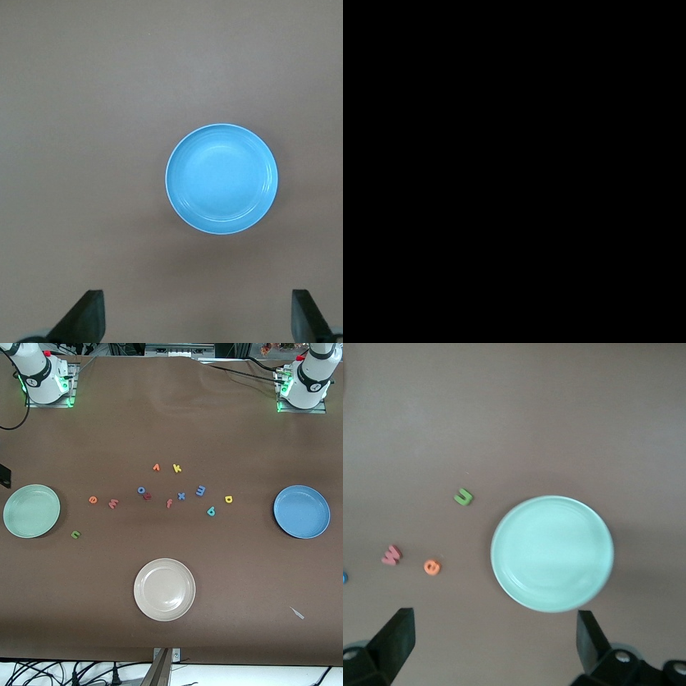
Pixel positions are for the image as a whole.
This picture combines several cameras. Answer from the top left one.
Q: Distance between end-effector fingertips and the blue plate near (221, 178)?
A: 41.5 centimeters
